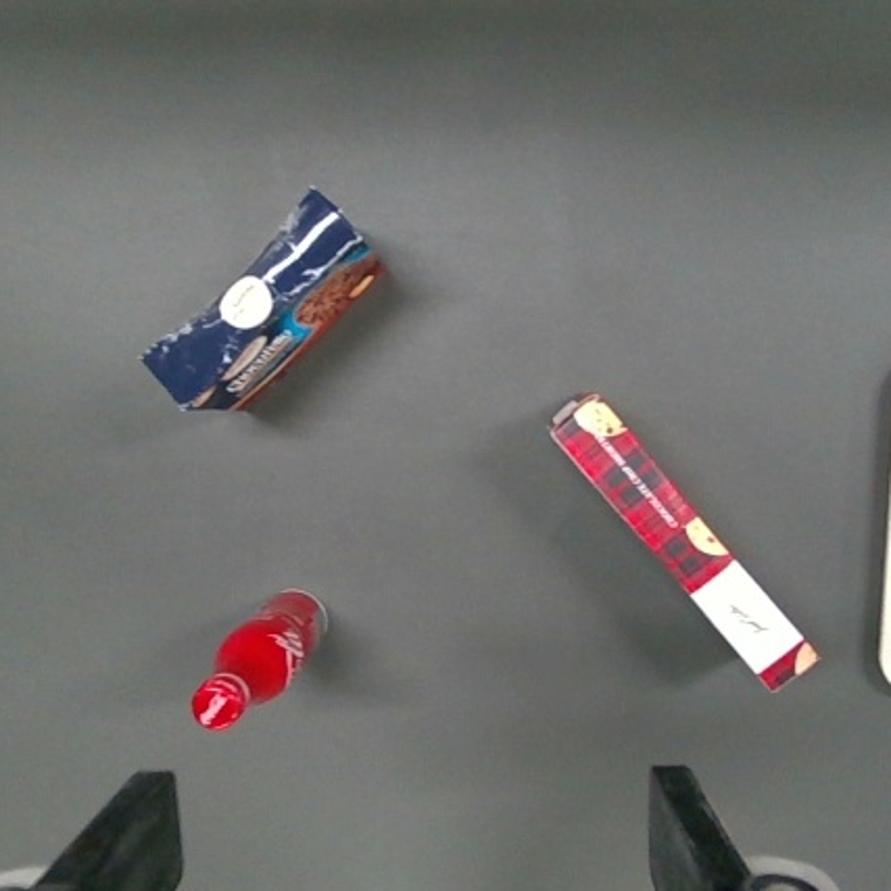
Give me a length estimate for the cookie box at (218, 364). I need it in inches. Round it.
Roughly 6 in.
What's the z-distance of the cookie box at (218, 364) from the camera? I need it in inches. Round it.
That's 20 in.
